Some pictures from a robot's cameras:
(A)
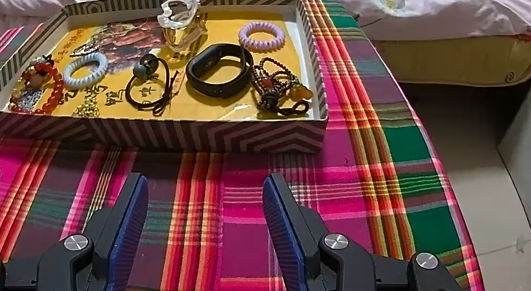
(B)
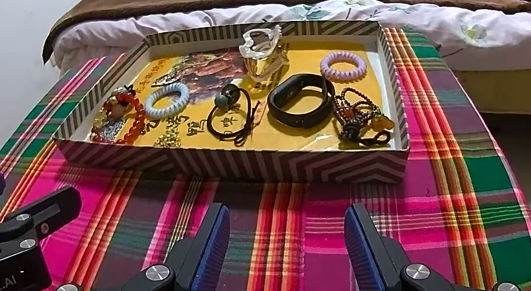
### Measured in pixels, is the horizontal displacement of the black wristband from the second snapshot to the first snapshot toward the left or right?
left

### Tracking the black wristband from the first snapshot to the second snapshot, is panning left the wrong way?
yes

